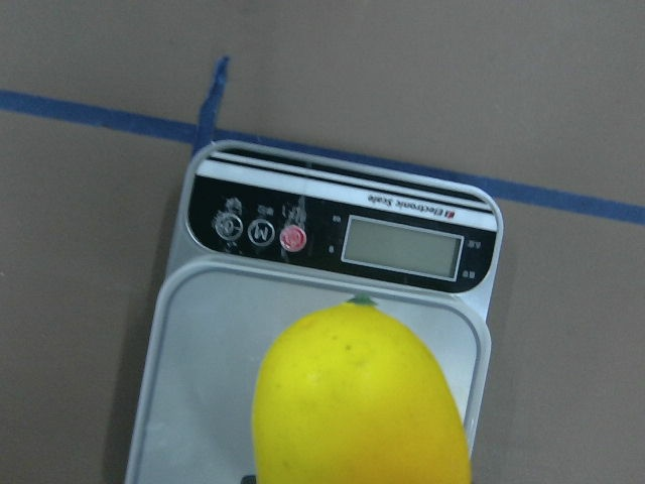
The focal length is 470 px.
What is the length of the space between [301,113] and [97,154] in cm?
10.0

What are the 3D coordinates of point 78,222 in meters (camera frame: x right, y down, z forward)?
(-0.118, -0.010, 0.225)

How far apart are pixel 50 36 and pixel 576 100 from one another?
0.26m

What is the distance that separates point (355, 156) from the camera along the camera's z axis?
9.01 inches

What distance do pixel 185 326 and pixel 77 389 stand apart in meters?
0.08

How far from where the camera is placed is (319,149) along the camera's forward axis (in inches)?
8.97

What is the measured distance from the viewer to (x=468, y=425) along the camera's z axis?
202 mm

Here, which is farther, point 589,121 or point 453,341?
point 589,121

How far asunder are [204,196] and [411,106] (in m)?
0.11

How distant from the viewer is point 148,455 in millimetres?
195

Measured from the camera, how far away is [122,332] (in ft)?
0.75

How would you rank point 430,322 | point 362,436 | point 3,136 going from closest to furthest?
1. point 362,436
2. point 430,322
3. point 3,136

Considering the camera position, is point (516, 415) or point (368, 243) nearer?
point (368, 243)

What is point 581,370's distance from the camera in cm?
24.2

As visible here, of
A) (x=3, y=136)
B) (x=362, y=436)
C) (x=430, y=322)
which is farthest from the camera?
(x=3, y=136)

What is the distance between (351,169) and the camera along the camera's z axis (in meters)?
0.21

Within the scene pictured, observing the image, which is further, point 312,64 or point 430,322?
point 312,64

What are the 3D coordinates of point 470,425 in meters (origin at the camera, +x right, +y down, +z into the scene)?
(0.064, 0.078, 0.202)

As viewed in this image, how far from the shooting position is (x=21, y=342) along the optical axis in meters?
0.23

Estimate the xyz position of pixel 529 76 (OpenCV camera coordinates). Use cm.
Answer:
(10.3, -8.4, 23.3)

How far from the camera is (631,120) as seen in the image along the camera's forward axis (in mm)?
237

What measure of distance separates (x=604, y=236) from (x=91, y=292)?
258mm
